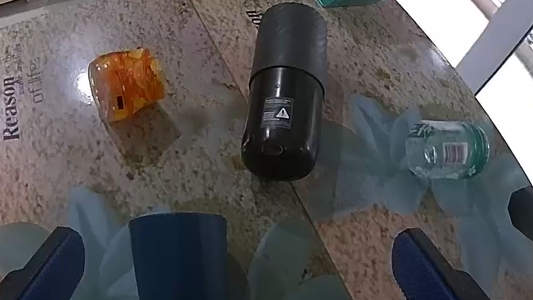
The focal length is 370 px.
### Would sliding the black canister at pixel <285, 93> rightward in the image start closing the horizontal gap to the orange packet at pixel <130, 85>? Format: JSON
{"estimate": "no"}

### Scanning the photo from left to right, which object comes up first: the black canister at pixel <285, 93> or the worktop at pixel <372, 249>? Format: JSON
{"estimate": "the black canister"}

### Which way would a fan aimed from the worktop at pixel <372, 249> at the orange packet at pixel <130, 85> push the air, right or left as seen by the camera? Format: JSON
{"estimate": "left"}

